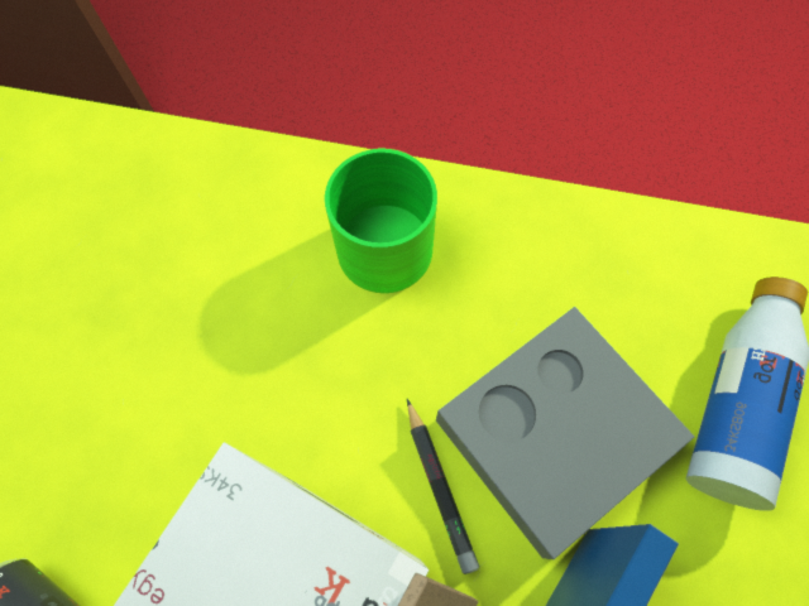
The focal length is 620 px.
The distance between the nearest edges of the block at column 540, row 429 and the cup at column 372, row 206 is 3in.
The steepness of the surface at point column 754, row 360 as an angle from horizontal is 34 deg.
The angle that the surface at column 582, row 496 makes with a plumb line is 90 deg.
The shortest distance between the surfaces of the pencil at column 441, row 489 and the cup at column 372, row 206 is 3in.
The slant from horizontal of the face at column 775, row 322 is 27 deg.
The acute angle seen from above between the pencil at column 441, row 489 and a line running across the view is 70 deg.
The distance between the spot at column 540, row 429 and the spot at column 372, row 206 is 8in.
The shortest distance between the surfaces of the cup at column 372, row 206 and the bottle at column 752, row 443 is 8in.
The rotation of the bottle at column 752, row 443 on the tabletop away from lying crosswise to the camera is 66 deg.
